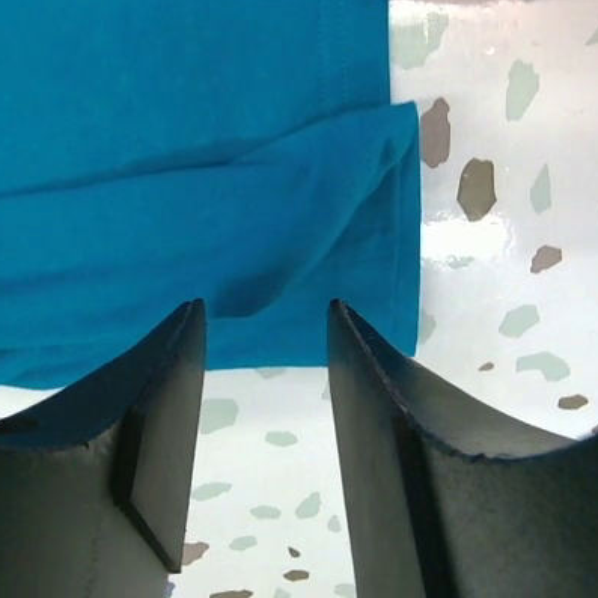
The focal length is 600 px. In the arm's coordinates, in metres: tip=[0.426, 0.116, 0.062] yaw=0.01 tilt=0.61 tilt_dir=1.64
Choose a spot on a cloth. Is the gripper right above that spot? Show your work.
Cloth: pixel (82, 104)
Going straight down, the gripper lands at: (270, 269)
Gap right in the image ≈ -0.058 m
Gap up in the image ≈ 0.051 m
Image right, in the arm's axes = (cos(yaw), sin(yaw)) = (cos(0.01), sin(0.01)) = (1.000, 0.010)
Image up, in the arm's axes = (-sin(yaw), cos(yaw)) = (-0.010, 1.000)
Move = gap right × image right + gap up × image up = -0.058 × (1.000, 0.010) + 0.051 × (-0.010, 1.000) = (-0.059, 0.050) m
Target = tip + move = (0.426, 0.116) + (-0.059, 0.050) = (0.367, 0.166) m
Length of the move = √((-0.059)² + 0.050²) = 0.077 m
Lined up (within 0.02 m)? 0.077 ≥ 0.02, so no
